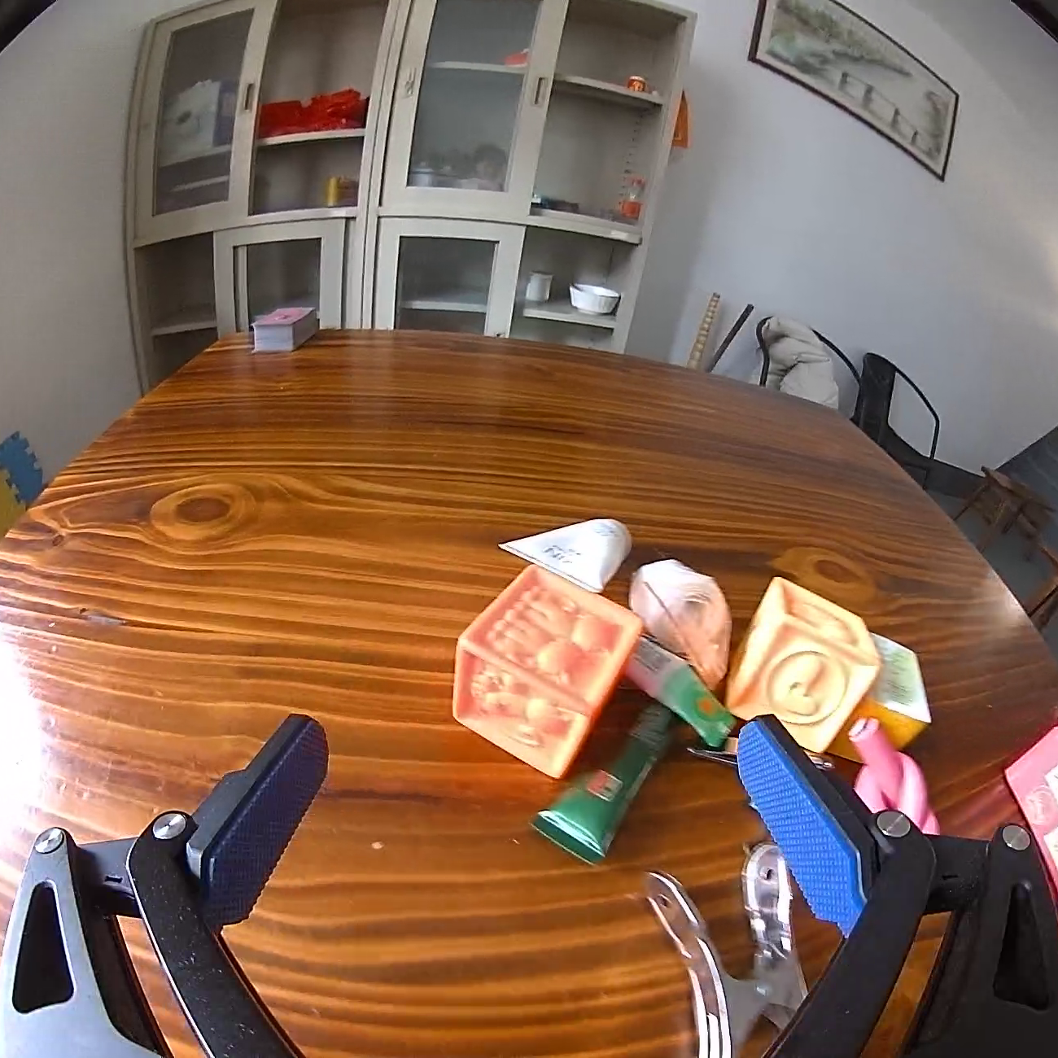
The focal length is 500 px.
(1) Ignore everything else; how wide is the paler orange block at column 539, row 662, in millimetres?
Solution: 53
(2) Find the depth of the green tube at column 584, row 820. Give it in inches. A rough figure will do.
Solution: 7
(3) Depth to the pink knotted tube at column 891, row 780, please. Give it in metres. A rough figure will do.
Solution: 0.18
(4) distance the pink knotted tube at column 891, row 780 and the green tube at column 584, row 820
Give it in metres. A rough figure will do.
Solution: 0.15
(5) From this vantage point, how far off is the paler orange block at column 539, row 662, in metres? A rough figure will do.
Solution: 0.17
